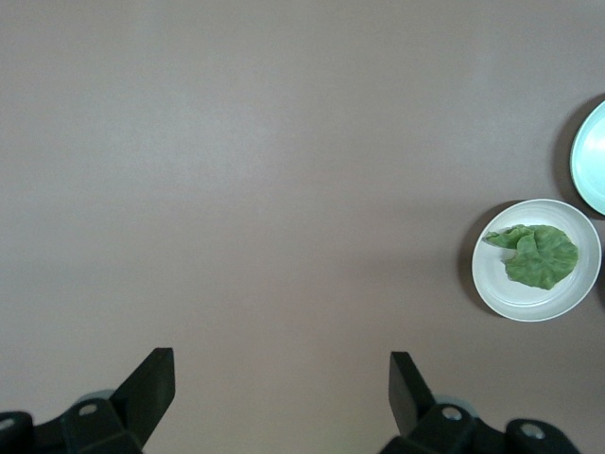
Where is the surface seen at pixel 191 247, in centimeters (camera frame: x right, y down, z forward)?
(-19.1, 2.7, 61.3)

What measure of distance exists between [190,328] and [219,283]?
3.92 inches

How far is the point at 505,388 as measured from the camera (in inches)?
24.81

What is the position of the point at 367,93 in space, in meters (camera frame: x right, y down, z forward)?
(0.095, -0.213, 0.563)

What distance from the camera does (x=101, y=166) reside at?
1.959ft

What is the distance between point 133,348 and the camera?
0.646m

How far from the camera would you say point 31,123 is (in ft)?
1.936

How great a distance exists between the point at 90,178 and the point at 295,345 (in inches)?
17.46

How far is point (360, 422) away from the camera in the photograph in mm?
651

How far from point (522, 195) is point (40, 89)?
787 mm

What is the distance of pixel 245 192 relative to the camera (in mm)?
594

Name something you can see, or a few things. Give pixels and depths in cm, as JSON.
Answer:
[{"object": "lettuce", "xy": [537, 254], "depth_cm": 57.5}, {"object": "beige plate", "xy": [566, 295], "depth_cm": 58.6}]

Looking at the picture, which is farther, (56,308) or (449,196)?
(56,308)

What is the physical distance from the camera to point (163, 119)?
0.581m

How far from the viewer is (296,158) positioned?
58.3 centimetres

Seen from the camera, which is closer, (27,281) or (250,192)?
(250,192)

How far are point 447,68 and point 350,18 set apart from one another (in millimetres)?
166
